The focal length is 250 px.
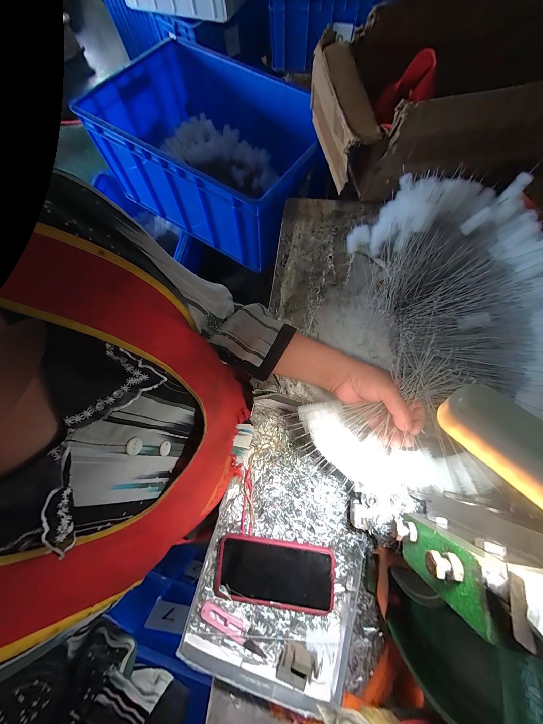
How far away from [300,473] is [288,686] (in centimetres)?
25.1

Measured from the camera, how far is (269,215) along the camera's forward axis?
596 mm

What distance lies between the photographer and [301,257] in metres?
0.520

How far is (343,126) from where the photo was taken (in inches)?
17.17

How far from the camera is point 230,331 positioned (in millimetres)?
343

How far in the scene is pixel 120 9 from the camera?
1.448 m

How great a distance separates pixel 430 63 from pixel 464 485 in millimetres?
645

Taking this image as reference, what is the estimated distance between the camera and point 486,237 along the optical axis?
401 mm

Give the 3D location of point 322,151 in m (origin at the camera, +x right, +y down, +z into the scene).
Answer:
(0.118, -0.492, 0.578)

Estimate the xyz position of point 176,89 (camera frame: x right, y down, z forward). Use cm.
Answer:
(-30.1, -86.5, 78.5)

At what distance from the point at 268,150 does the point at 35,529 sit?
1031 mm

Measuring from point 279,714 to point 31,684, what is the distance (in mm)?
320

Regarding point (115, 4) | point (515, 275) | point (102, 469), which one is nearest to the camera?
point (102, 469)

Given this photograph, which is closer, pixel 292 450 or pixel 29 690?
pixel 29 690

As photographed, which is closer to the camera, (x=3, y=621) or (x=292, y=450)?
(x=3, y=621)

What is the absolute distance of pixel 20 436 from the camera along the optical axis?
0.456ft

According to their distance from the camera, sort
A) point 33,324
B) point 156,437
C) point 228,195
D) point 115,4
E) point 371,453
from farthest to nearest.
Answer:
point 115,4 > point 228,195 > point 371,453 > point 156,437 > point 33,324

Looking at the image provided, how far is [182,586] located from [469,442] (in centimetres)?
95.6

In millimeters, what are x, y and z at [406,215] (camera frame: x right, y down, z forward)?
(229, -249, 420)

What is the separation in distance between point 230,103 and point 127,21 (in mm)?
1583

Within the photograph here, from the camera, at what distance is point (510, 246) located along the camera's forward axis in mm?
380

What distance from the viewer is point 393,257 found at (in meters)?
0.477

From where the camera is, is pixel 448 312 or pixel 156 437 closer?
pixel 156 437
